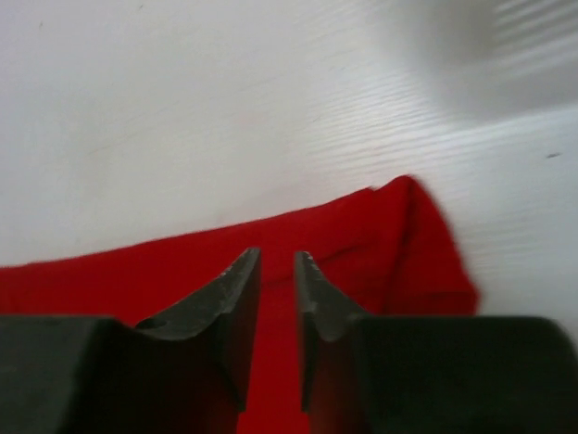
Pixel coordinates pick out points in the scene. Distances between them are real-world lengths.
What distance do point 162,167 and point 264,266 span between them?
122 millimetres

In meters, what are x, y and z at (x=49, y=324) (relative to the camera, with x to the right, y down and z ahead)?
(-0.023, 0.010, 0.035)

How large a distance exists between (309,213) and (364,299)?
2.42 inches

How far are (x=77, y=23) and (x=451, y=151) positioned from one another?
0.356 m

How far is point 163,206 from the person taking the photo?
0.294m

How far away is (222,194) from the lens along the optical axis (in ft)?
0.863

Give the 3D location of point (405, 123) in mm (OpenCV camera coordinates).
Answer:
(64, -51, 198)

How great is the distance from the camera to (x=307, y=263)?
0.421ft

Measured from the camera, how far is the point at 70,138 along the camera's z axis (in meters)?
0.354

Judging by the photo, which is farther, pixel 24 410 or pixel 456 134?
pixel 456 134

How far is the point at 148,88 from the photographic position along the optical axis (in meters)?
0.297

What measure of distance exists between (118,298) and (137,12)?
24.7 centimetres

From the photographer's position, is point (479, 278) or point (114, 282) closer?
point (479, 278)

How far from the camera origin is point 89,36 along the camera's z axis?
33.4 centimetres

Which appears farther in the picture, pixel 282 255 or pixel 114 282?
pixel 114 282

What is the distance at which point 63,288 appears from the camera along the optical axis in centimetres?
37.1

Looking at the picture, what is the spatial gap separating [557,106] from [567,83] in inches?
0.40

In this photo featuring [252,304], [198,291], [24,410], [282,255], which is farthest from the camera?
[282,255]

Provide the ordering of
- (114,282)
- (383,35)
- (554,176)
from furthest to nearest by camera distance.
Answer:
(114,282), (383,35), (554,176)

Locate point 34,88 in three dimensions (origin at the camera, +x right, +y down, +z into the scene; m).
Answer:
(-0.270, -0.136, 0.384)

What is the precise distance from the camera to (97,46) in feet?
1.076

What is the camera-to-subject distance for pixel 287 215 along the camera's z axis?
237 mm

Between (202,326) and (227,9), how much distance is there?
24.9 centimetres
